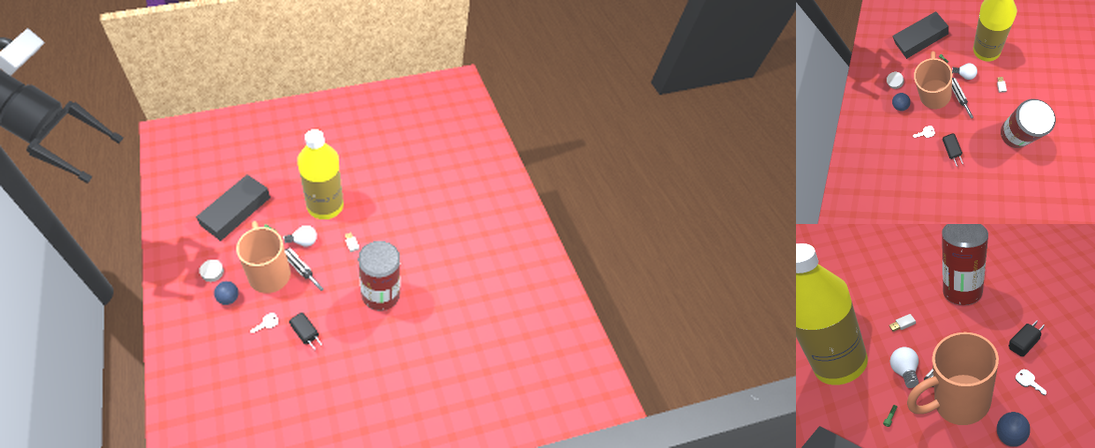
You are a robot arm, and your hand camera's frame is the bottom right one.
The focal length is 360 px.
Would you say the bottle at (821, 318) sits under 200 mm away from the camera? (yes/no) No.
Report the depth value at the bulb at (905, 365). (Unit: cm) 47.1 cm.
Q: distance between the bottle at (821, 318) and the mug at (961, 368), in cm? 18.2 cm.
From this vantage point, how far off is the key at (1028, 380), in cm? 48.5 cm.
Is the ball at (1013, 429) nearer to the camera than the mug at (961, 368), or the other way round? The ball.
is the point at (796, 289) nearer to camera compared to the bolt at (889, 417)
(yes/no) Yes.
